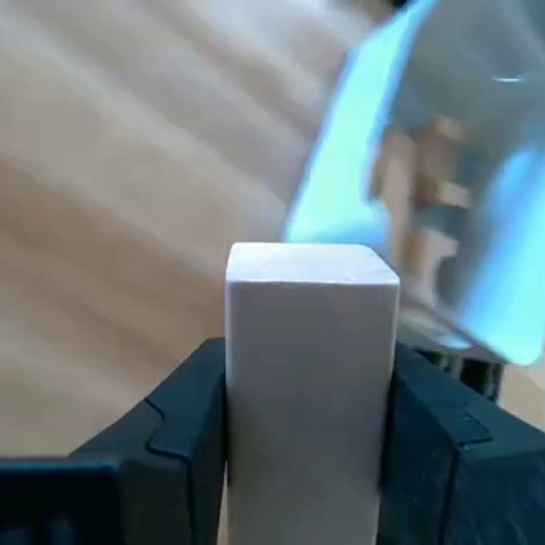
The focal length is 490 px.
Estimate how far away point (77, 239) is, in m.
0.221
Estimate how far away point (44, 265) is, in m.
0.212
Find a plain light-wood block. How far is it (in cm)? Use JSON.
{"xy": [314, 292], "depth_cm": 8.0}
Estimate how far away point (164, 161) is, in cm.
25.0
